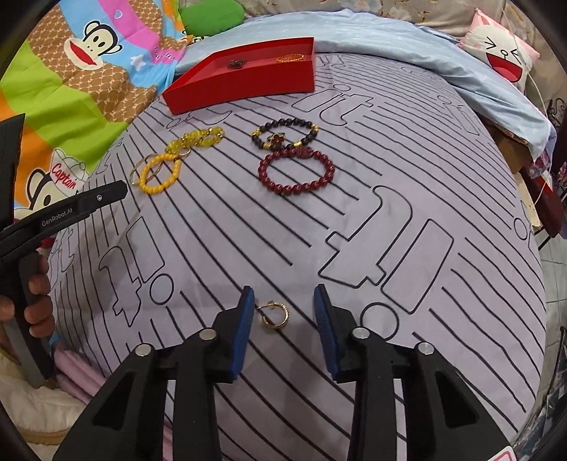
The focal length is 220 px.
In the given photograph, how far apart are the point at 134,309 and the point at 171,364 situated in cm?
12.1

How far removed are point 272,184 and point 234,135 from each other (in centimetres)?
10.3

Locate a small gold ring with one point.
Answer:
[274, 315]

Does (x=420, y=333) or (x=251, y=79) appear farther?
(x=251, y=79)

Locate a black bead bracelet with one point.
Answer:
(285, 136)

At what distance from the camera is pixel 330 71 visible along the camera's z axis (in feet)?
0.968

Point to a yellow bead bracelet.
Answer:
(159, 174)

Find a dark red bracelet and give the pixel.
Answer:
(296, 174)

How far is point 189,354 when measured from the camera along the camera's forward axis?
64 mm

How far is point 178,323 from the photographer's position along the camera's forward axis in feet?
0.453

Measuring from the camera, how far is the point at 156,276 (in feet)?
0.522

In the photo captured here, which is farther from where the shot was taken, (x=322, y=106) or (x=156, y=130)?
(x=156, y=130)

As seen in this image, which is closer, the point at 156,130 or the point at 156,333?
the point at 156,333

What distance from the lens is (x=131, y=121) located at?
36.0 cm

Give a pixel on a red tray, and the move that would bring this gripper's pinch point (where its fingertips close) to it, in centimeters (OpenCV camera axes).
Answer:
(245, 90), offset (-5.8, -24.9, 13.0)

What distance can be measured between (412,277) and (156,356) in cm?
15.1

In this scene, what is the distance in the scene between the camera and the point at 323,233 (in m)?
0.155

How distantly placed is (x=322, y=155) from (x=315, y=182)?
0.035m

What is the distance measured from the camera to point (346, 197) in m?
0.168

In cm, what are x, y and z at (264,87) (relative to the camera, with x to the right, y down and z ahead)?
(-2.8, -21.2, 25.4)

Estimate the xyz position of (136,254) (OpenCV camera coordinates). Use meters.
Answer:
(-0.141, 0.015, 0.174)

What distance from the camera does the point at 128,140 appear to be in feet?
0.987
